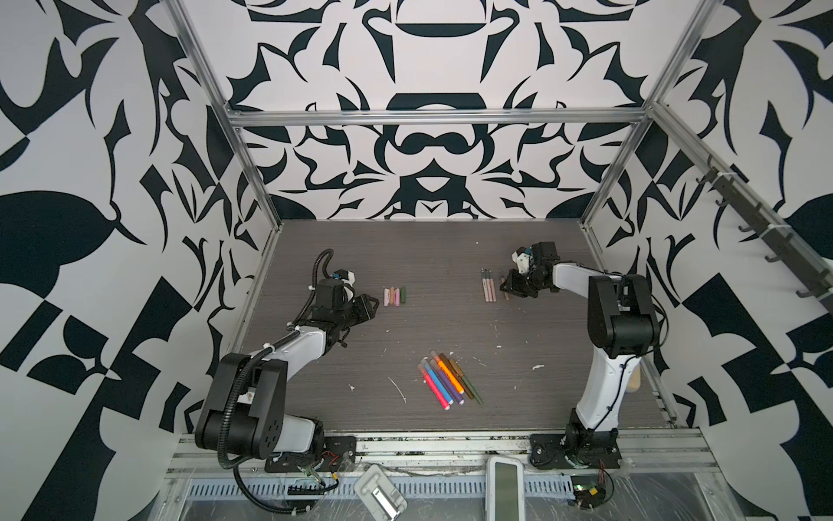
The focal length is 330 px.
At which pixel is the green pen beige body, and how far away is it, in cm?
(484, 282), 104.6 cm
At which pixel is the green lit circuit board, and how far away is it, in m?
(588, 492), 0.711 m
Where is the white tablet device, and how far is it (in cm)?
(505, 475), 68.8 cm
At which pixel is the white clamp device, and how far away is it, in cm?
(374, 482), 70.0 cm
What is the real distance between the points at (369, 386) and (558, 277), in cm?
54.2
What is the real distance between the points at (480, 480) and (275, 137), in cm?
107.4
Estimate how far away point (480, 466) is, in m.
0.74
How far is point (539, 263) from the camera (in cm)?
88.6
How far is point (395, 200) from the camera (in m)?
1.20
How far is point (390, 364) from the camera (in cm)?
89.8
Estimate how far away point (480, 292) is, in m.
1.03
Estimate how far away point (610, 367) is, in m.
0.58
